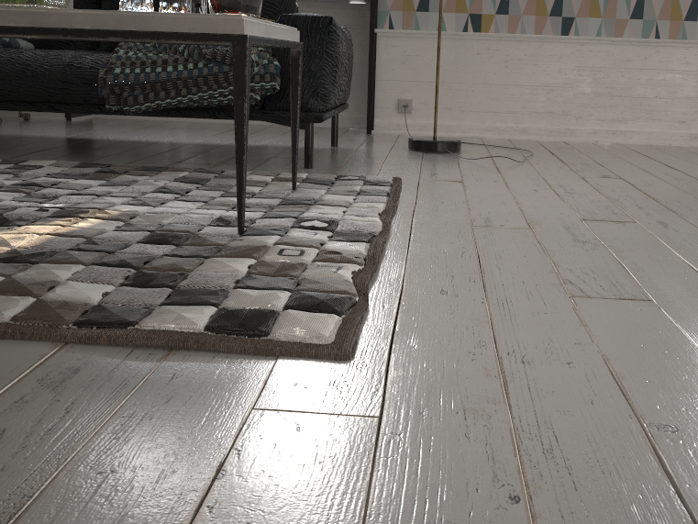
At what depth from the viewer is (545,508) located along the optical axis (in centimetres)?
80

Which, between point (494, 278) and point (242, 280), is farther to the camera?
point (494, 278)

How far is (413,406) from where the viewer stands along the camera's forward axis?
1.02 metres

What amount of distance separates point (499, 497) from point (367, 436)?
0.62 feet

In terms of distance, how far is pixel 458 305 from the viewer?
4.75ft

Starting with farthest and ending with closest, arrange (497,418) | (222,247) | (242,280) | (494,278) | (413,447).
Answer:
(222,247) → (494,278) → (242,280) → (497,418) → (413,447)

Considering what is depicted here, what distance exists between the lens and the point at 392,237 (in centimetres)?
197

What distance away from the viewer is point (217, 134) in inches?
171

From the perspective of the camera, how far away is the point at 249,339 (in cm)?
122

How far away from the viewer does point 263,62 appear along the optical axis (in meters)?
3.03

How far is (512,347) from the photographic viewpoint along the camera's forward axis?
124 centimetres

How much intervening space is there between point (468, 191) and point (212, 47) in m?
1.23

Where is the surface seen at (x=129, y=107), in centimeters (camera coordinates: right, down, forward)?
(-80, -57, 299)

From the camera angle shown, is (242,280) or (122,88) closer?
(242,280)

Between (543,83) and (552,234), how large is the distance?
2.71m

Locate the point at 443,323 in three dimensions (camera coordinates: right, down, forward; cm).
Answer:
(16, 10, 134)

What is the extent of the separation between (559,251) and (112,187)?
1371 mm

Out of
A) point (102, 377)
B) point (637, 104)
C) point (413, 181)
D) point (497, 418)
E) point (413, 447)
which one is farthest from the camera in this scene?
point (637, 104)

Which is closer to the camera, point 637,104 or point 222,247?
point 222,247

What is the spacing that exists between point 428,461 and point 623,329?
0.59 meters

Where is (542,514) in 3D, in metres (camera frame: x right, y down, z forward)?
(0.19, 0.24, 0.79)

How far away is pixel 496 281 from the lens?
161cm

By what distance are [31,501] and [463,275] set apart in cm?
100
